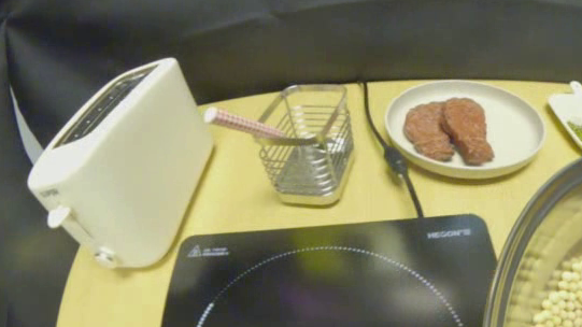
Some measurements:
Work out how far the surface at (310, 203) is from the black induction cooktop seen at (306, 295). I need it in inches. Approximately 6.0 in.
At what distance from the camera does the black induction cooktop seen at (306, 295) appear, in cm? Approximately 25.1 cm.
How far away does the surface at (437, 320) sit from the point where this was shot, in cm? Approximately 20.7 cm.
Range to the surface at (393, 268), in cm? Approximately 25.2 cm.
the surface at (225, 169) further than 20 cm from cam Yep.
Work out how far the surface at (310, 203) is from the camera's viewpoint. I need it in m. Approximately 0.390 m.
